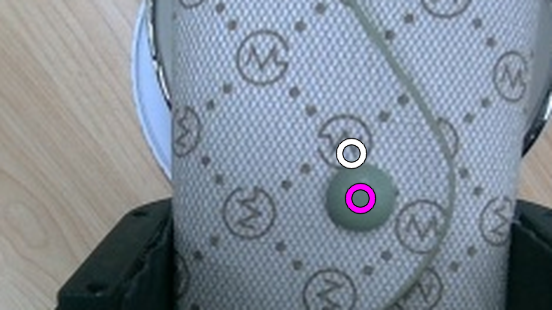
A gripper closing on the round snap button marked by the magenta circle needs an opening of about 1.1 cm.
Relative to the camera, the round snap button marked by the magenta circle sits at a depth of 7.7 cm.
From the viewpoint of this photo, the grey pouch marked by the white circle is 7.8 cm away.
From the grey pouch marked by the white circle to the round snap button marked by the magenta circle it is 0.7 cm.
